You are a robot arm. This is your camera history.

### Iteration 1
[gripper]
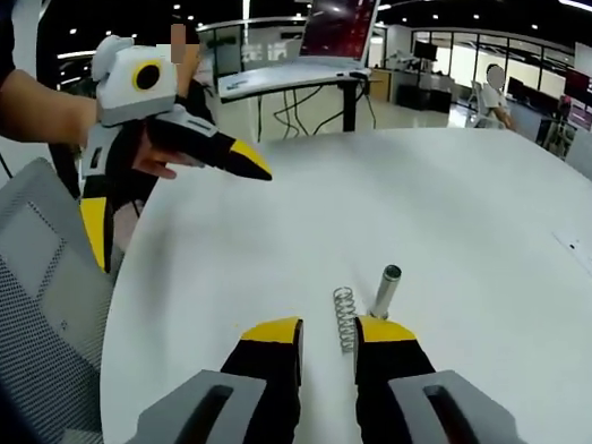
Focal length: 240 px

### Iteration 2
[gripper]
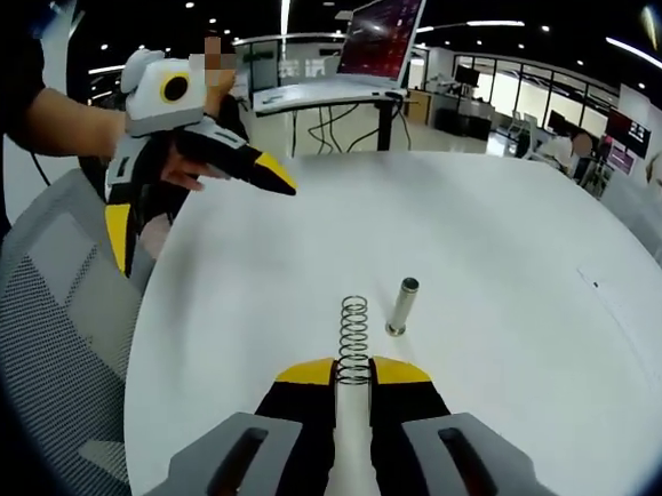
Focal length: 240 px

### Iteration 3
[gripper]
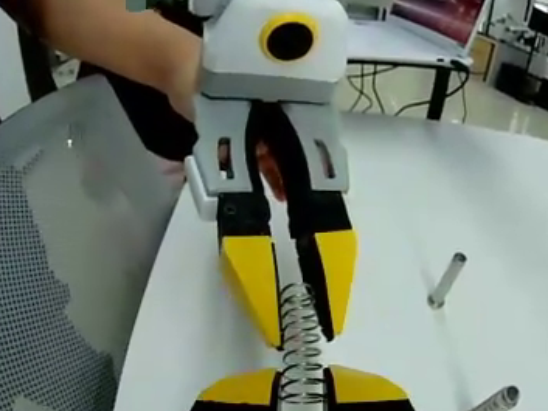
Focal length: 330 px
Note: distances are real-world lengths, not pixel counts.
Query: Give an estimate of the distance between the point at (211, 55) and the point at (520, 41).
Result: 553.5 cm
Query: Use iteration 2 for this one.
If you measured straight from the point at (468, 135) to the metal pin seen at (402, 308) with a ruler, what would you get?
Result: 517.5 cm
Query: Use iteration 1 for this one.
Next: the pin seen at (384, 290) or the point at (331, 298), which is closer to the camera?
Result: The pin seen at (384, 290)
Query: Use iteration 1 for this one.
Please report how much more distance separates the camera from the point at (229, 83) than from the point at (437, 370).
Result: 25.4 cm
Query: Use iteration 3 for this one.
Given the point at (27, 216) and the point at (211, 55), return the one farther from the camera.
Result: The point at (27, 216)
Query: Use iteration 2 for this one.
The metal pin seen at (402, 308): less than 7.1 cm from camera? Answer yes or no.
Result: No
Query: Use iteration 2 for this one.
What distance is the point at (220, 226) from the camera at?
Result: 30.8 cm
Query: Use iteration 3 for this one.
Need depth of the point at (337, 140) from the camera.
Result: 17.7 cm
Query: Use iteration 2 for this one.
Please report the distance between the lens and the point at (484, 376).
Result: 14.4 cm
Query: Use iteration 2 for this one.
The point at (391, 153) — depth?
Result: 53.1 cm
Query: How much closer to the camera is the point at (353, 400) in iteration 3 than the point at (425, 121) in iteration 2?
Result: 404.9 cm
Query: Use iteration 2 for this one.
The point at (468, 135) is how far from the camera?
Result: 393.2 cm
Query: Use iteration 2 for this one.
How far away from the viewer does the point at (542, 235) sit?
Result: 28.7 cm
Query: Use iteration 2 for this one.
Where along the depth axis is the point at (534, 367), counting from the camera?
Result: 13.8 cm
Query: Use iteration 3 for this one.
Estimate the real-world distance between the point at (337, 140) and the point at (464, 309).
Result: 19.8 cm
